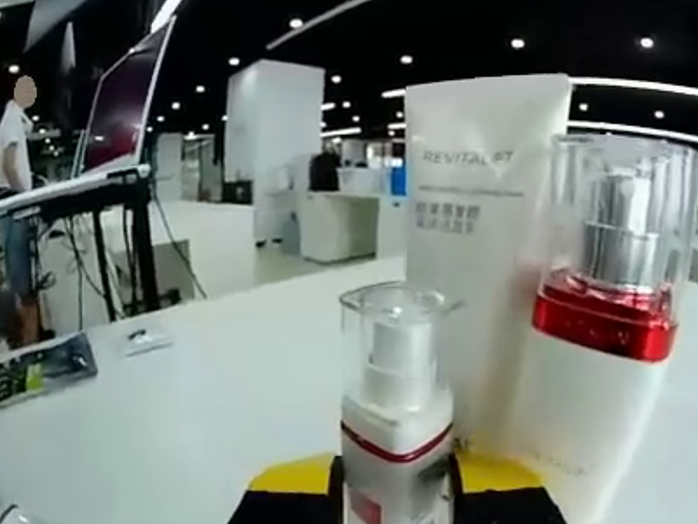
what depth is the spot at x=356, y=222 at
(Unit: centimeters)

385.1 cm

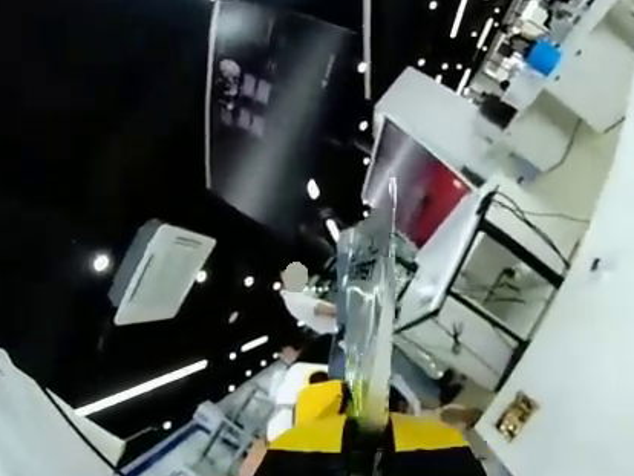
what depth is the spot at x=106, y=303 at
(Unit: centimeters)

255.8 cm

